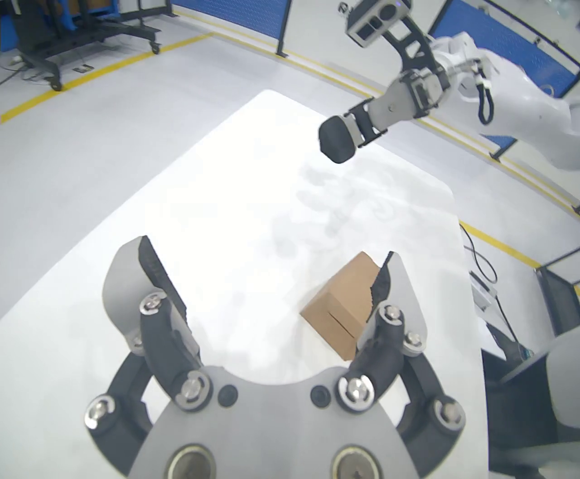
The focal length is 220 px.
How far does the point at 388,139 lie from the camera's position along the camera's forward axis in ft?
6.525

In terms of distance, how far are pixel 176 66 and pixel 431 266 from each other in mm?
2378

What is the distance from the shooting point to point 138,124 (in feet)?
4.197

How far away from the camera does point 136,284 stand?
0.262ft

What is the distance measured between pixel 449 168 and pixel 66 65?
337.9 cm

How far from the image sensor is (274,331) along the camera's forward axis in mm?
257

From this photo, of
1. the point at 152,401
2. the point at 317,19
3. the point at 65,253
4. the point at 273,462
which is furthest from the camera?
the point at 317,19

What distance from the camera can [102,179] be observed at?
101.8 cm

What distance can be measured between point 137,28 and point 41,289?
2.569m

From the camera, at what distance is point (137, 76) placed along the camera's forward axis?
1.562 m

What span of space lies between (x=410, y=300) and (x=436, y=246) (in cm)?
44.5

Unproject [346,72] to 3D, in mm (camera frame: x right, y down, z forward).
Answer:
(807, -1973, 2425)

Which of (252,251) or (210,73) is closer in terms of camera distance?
(252,251)

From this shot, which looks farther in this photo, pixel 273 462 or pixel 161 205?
pixel 161 205

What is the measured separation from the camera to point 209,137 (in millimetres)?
417

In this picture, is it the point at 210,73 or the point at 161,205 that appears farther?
the point at 210,73

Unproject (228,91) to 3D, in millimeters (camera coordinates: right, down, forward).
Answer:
(-404, -1245, 1738)

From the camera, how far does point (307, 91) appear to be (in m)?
2.103

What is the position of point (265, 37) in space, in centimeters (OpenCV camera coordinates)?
(-14.1, -241.4, 242.2)

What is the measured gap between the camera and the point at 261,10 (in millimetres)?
2226

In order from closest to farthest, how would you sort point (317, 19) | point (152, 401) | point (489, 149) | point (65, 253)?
point (152, 401), point (65, 253), point (317, 19), point (489, 149)

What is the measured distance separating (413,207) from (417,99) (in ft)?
1.081
